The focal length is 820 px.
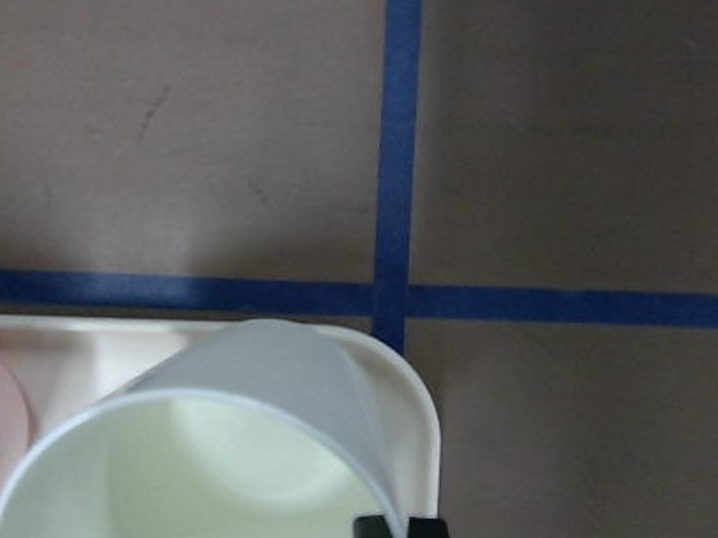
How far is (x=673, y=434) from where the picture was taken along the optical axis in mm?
248

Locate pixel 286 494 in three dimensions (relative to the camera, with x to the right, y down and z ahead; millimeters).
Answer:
(-19, 61, 219)

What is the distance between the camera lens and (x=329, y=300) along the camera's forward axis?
24.0cm

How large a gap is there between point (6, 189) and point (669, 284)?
194mm

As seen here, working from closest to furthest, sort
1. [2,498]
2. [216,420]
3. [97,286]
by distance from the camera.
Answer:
[2,498] < [216,420] < [97,286]

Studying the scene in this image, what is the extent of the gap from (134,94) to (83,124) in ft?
0.056

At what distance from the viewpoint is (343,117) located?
0.757 ft

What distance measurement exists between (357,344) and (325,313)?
1.5 cm

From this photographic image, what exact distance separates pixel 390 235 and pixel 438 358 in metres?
0.040

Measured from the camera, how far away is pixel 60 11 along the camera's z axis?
0.738 feet

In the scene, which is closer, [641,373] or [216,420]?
[216,420]

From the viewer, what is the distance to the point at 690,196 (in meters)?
0.236

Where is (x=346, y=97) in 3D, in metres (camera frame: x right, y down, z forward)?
(-0.003, -0.048, 0.230)

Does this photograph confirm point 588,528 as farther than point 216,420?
Yes

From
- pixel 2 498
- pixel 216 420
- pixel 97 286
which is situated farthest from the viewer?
pixel 97 286

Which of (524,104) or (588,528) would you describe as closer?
(524,104)

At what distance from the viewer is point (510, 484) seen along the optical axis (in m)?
0.251

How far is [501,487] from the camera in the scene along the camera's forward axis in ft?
0.823

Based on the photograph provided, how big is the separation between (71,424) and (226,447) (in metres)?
0.080

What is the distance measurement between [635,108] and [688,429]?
0.097m

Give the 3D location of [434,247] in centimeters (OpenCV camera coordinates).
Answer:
(2.2, -0.6, 23.8)

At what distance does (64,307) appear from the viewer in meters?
0.240

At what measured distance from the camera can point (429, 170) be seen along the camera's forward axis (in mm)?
234
